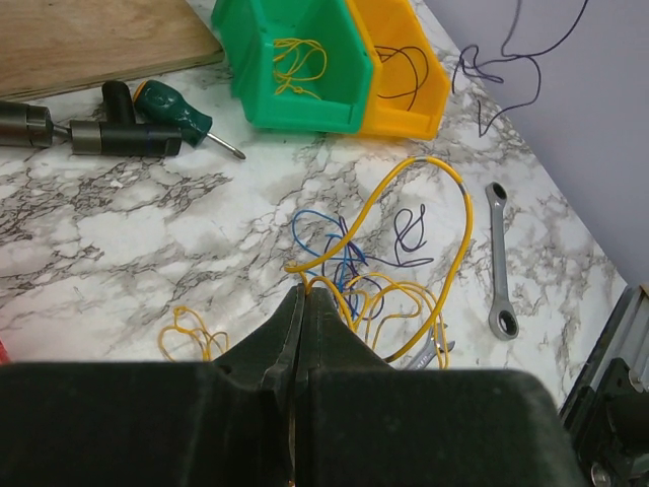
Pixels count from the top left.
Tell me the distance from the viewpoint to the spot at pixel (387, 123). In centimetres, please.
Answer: Its depth is about 43.8 centimetres.
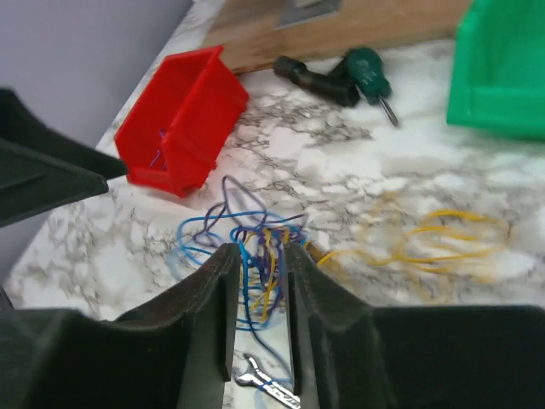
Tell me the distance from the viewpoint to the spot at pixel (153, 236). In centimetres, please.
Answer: Its depth is about 42.0 centimetres.
